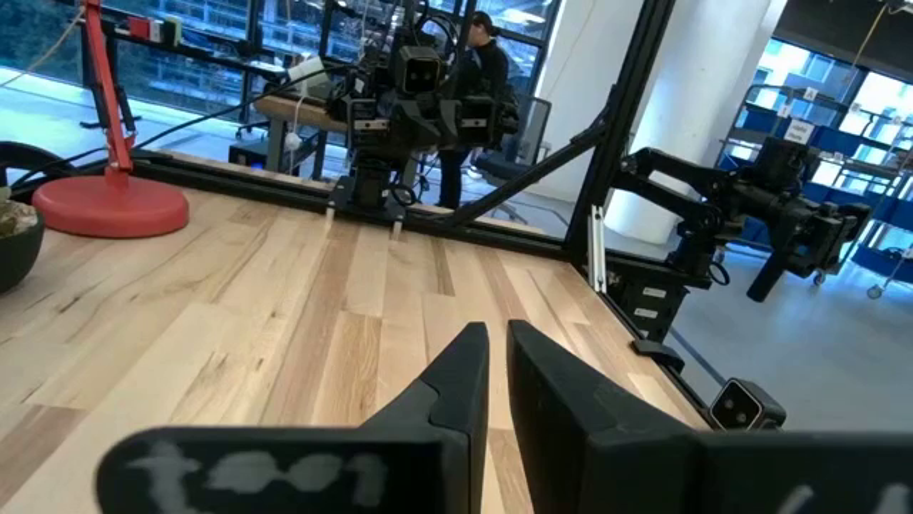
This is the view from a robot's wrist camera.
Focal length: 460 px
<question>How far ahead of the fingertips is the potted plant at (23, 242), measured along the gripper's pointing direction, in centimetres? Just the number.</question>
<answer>24.6</answer>
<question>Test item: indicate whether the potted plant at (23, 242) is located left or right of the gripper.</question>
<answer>left</answer>
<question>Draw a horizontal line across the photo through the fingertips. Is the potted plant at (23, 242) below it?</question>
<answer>no</answer>
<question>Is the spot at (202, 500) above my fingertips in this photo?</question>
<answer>no</answer>
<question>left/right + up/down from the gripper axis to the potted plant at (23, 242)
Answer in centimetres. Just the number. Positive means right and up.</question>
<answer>[-35.4, -5.2]</answer>
